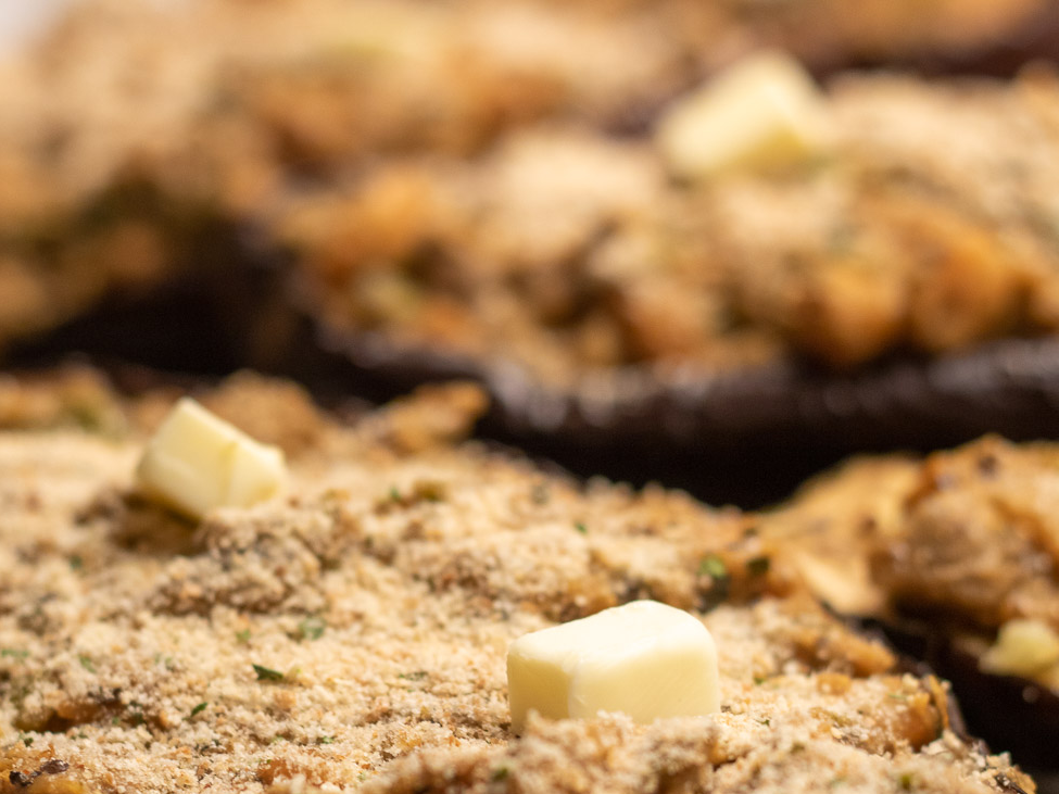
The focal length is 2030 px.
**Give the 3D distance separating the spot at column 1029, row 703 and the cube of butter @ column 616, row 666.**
2.0 inches

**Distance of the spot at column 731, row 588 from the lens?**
6.9 inches

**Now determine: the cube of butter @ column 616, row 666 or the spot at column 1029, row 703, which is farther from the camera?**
The spot at column 1029, row 703

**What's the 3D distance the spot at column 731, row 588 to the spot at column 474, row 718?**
1.2 inches

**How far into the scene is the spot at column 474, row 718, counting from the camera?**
6.0 inches

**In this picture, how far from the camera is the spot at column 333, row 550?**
6.8 inches

